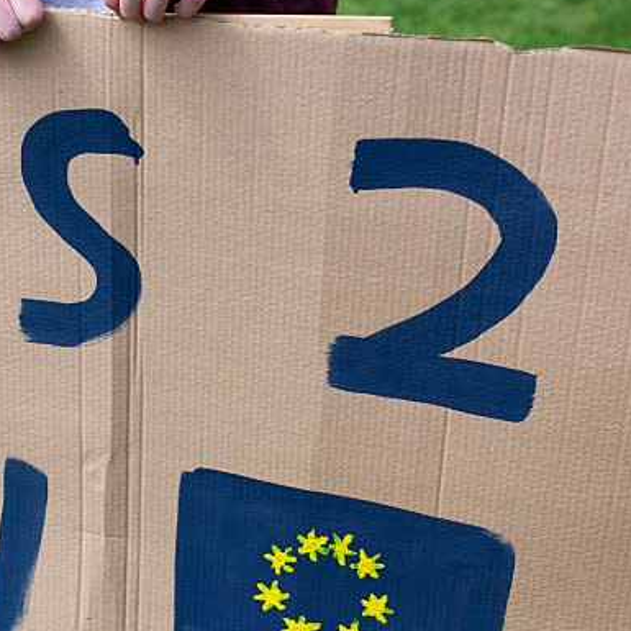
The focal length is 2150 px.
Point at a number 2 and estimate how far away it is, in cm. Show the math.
Location: (472, 304)
Opposite edges: (440, 405), (469, 143)
Apparent size = sqrt((469 - 440)^2 + (405 - 143)^2) = 264 px
True size ≈ 19.4 cm
Distance from the camera = focal length * true size / apparent size = 2150 * 19.4 / 264 = 158.0 cm
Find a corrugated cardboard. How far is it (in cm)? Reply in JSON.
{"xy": [195, 377], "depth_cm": 167.2}
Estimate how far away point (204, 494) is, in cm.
170.9
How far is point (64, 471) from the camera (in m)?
1.74
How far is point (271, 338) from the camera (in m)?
1.64
